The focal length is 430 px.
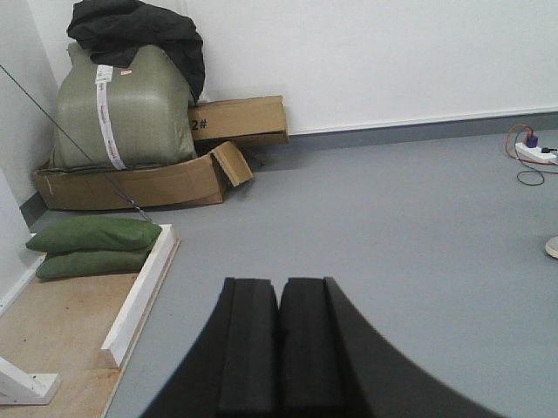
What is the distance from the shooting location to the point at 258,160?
8.048 ft

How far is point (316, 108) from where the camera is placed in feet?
7.900

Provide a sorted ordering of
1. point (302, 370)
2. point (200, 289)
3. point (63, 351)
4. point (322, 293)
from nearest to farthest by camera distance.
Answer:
point (302, 370), point (322, 293), point (63, 351), point (200, 289)

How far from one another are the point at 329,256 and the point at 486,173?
3.119 ft

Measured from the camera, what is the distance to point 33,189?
217.1 cm

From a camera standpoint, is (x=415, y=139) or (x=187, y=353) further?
(x=415, y=139)

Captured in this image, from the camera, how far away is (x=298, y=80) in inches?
91.88

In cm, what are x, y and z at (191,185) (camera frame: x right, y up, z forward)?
(-40.4, 4.3, 200.3)

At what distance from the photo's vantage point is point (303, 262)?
1.609 meters

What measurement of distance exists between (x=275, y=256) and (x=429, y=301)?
576 mm

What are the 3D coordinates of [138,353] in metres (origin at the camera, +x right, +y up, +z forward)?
(-0.424, -0.479, 1.315)

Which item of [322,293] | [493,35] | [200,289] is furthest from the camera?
[493,35]

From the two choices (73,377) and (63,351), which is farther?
(63,351)

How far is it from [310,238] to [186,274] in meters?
0.508

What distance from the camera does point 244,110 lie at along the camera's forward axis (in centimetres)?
215.9

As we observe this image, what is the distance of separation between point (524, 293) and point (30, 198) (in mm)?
2160

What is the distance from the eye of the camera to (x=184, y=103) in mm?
2047

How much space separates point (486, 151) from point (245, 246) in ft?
4.513

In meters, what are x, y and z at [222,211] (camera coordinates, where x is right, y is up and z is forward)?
(-0.262, -0.075, 2.028)

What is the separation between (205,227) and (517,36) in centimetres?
180.3

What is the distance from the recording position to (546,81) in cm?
227.6

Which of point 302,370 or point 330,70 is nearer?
point 302,370

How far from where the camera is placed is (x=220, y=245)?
5.835ft
